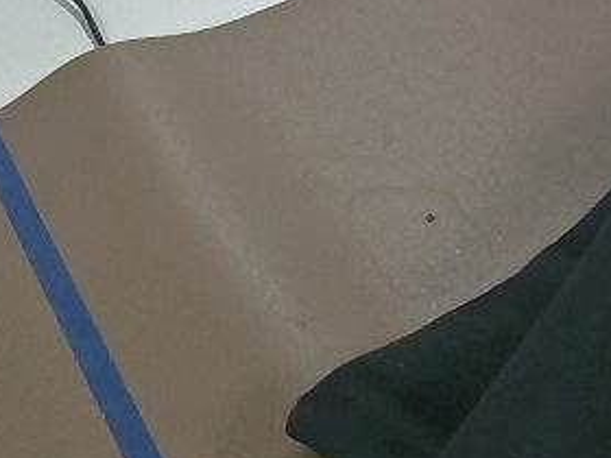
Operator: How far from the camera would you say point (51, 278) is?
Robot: 32.8 cm
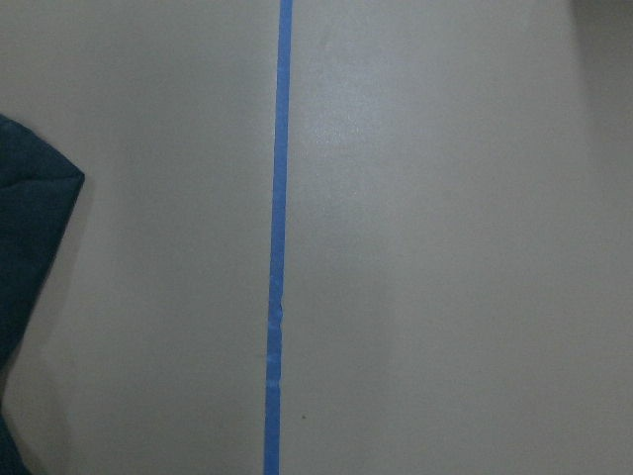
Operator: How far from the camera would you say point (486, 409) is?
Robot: 31.4 cm
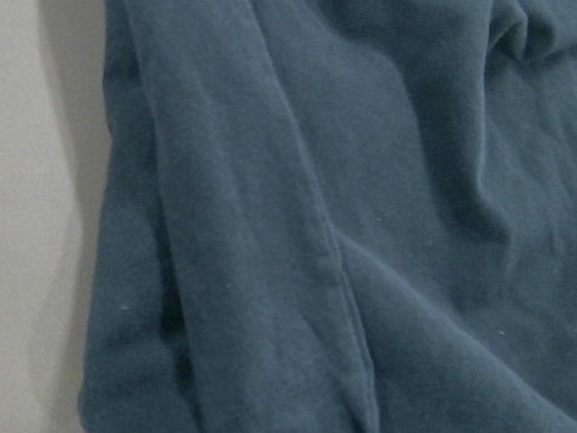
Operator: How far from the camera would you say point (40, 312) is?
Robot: 16.6 cm
